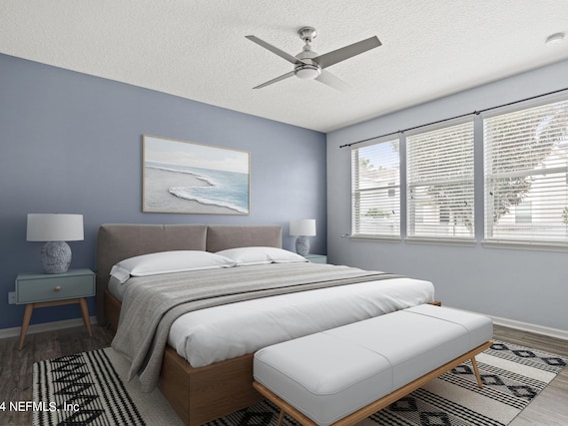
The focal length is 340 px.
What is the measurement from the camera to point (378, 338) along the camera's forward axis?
177cm

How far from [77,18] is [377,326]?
9.77 feet

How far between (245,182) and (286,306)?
2769mm

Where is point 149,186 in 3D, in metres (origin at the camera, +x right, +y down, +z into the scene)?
(-1.49, -0.30, 3.78)

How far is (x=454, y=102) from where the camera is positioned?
3.87m

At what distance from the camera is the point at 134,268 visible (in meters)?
2.93

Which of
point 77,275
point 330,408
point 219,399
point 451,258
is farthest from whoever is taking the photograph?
point 451,258

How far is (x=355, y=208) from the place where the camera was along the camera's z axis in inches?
200

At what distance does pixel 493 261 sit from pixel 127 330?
3.45 metres

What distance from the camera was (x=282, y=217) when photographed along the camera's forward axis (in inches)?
194

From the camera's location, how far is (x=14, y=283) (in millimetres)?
3064

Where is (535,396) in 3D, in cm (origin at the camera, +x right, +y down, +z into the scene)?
(149, 109, 200)

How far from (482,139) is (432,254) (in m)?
1.40

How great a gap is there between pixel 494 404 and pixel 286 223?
3413 mm

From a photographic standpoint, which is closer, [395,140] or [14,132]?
[14,132]

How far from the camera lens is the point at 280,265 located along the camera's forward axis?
11.7 ft

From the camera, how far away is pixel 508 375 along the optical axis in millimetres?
2275

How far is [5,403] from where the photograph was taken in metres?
1.92

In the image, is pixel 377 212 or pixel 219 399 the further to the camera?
pixel 377 212

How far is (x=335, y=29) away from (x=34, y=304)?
331cm

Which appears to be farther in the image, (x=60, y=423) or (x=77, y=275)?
(x=77, y=275)

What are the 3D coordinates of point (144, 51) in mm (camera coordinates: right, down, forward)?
(-1209, -1400, 2966)

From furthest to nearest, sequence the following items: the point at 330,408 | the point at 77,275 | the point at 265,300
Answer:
the point at 77,275 → the point at 265,300 → the point at 330,408
